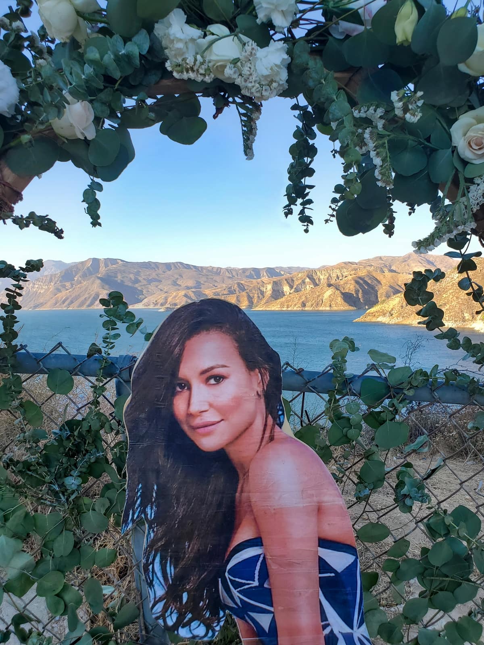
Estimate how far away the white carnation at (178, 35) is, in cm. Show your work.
Edges: (165, 17), (193, 55)
Actual size ≈ 6.6 cm
Size in pixels = sqrt((193 - 165)^2 + (55 - 17)^2) = 47 px
Focal length ≈ 380 px
Distance from the camera = focal length * actual size / size in pixels = 380 * 6.6 / 47 = 53.4 cm
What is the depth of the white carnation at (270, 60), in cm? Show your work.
Edges: (280, 41), (280, 84)
Actual size ≈ 6.0 cm
Size in pixels = 84 - 41 = 43 px
Distance from the camera = focal length * actual size / size in pixels = 380 * 6.0 / 43 = 53.0 cm
